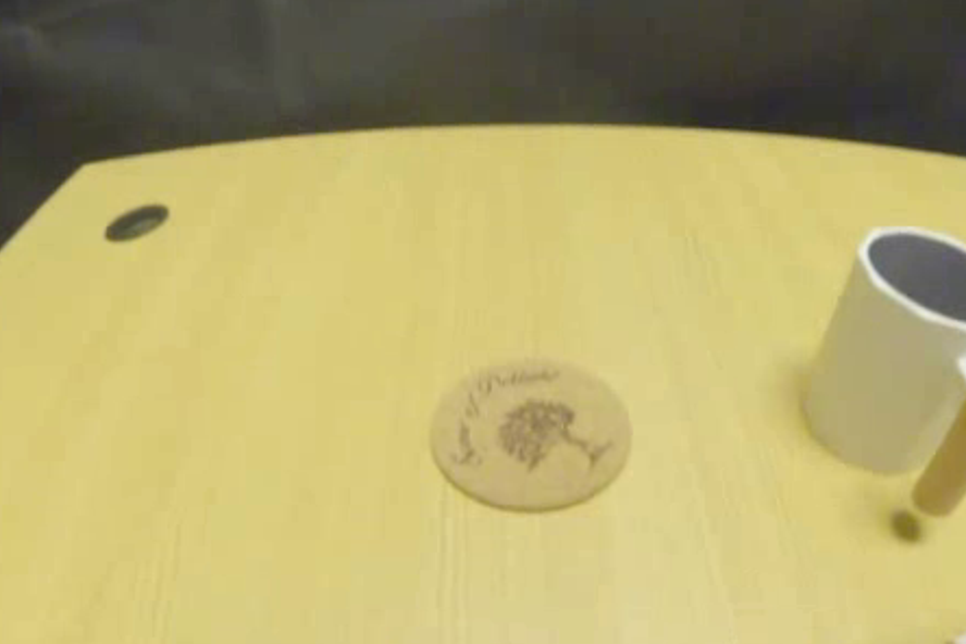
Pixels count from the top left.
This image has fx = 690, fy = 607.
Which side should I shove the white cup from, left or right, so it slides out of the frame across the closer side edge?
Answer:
left
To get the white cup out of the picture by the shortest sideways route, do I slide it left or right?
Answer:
right
